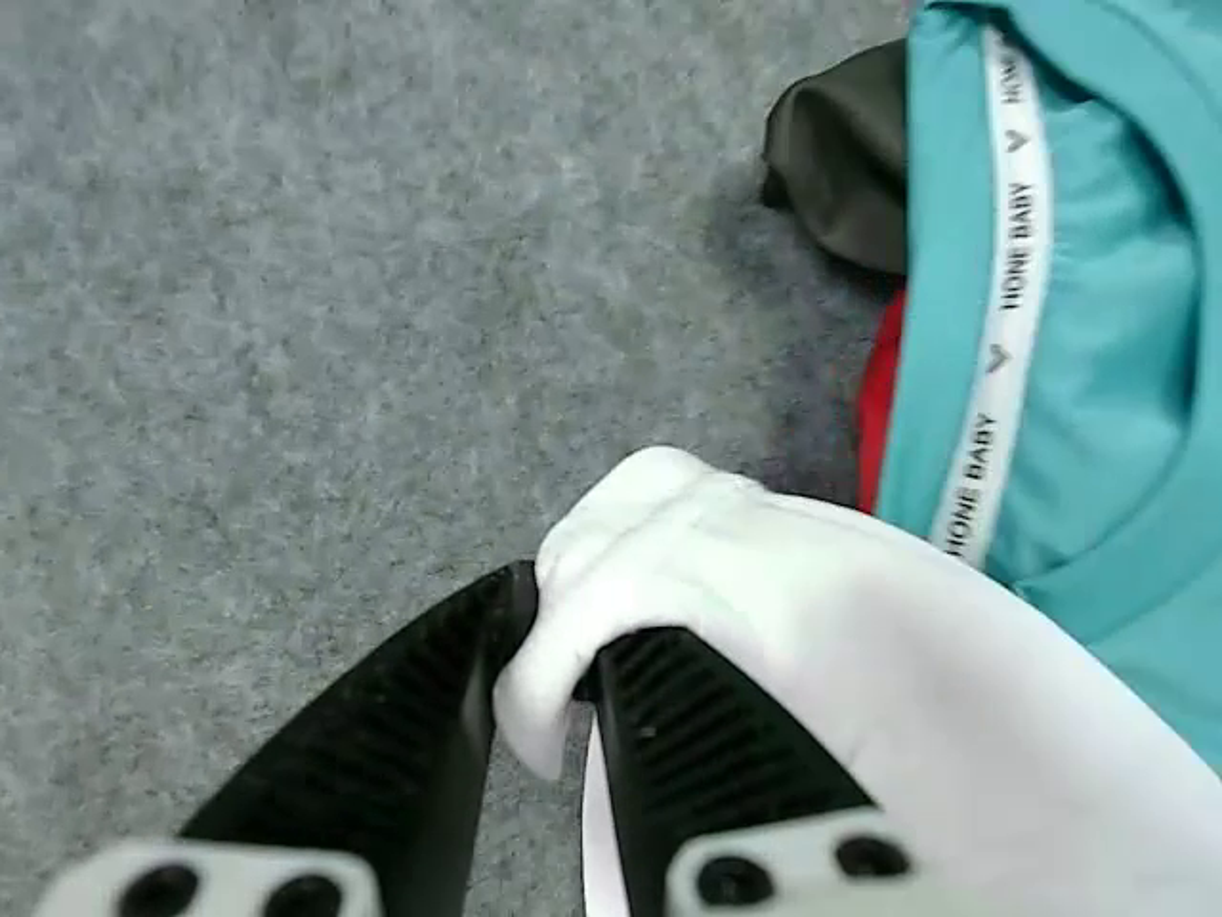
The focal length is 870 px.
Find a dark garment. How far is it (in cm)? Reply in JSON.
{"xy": [842, 163], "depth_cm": 19.8}
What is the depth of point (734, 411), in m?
0.221
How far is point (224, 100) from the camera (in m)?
0.204
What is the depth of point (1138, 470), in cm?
16.6
